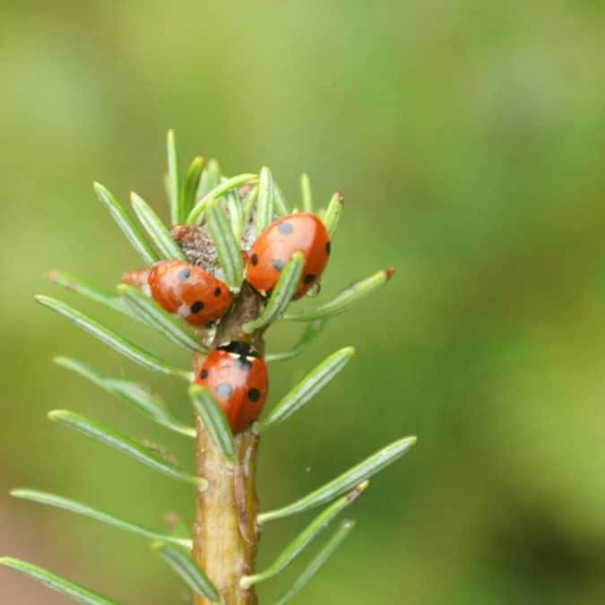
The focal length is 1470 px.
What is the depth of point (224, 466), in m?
0.118
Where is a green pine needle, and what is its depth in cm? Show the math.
Pixel: (93, 514)
Opposite edges: (10, 492), (190, 546)
Span in pixels = √((190 - 10)² + (546 - 492)²) = 188 px
Actual span ≈ 1.5 cm
Distance = focal length · actual span / span in pixels = 1470 · 1.5 / 188 = 11.7 cm
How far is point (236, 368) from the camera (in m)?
0.117
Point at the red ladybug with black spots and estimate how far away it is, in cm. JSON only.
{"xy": [236, 382], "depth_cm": 11.6}
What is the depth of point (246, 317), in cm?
12.4
